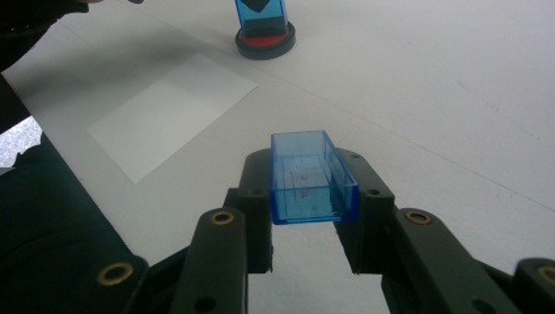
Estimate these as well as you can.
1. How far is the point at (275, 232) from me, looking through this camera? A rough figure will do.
0.20 m
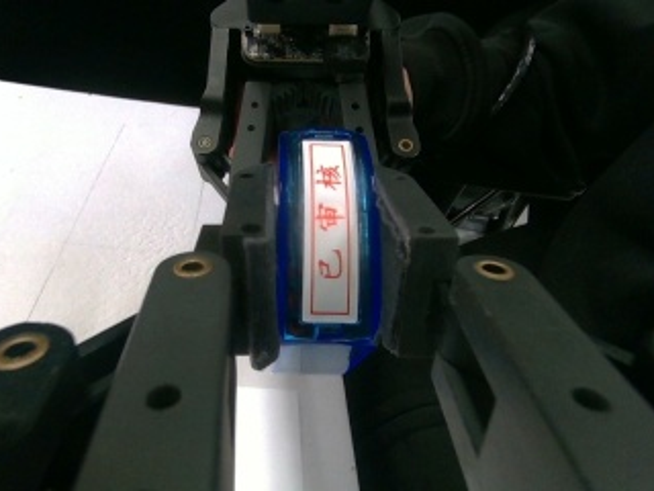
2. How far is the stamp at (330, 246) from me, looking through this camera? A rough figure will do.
0.10 m
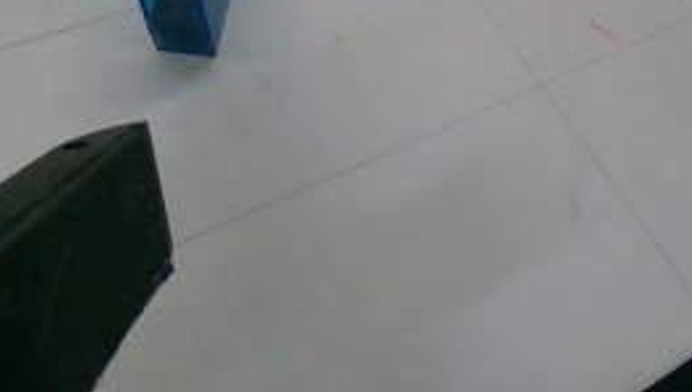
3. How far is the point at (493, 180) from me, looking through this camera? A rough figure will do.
0.20 m
